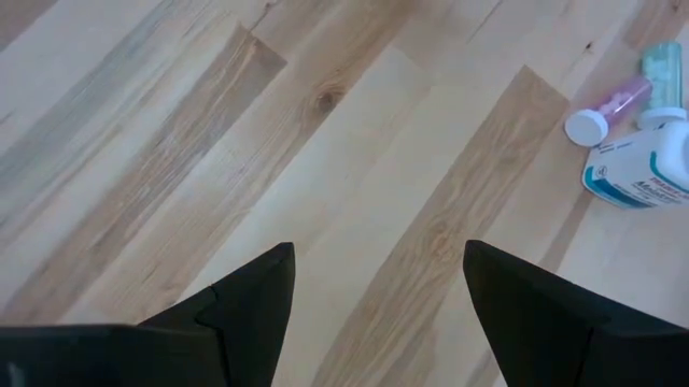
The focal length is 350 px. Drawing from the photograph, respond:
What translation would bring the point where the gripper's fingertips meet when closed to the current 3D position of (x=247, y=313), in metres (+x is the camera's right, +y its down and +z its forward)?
(-0.030, 0.004, -0.041)

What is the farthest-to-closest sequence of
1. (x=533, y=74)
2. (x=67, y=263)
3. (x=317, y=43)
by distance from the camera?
1. (x=533, y=74)
2. (x=317, y=43)
3. (x=67, y=263)

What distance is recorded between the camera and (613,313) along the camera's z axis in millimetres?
61

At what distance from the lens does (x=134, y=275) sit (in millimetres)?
203

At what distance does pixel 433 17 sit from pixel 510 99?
8.3 cm

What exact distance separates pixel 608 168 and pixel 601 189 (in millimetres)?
19

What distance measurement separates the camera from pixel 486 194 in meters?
0.243

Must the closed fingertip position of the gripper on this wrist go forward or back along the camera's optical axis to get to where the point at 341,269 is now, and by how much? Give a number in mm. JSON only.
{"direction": "forward", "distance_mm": 113}

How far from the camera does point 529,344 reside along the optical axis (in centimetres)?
7.4

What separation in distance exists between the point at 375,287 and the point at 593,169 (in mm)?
176

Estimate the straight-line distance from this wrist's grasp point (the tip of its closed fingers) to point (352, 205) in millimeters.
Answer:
119

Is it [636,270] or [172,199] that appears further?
[636,270]

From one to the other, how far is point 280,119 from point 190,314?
0.594 ft

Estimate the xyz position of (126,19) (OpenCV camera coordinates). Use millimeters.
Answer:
(-141, -113, 220)

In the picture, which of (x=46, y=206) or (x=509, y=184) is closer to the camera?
(x=46, y=206)

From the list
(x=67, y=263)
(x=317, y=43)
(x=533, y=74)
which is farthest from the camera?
(x=533, y=74)

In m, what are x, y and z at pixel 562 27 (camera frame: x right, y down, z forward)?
(0.167, -0.132, 0.269)

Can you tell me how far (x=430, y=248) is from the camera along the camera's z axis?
0.232m

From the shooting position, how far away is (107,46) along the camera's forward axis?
0.216m

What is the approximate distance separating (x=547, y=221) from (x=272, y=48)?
8.89 inches

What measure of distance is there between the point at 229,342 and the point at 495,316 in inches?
2.52

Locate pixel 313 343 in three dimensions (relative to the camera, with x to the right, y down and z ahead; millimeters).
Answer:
(-21, 90, 214)

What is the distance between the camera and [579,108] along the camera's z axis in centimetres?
26.3

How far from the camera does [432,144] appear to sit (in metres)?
0.241

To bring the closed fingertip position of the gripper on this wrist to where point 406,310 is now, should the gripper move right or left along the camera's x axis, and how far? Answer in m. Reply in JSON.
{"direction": "right", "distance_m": 0.028}

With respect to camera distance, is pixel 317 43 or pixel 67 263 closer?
pixel 67 263

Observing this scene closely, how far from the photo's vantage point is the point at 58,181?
0.203 meters
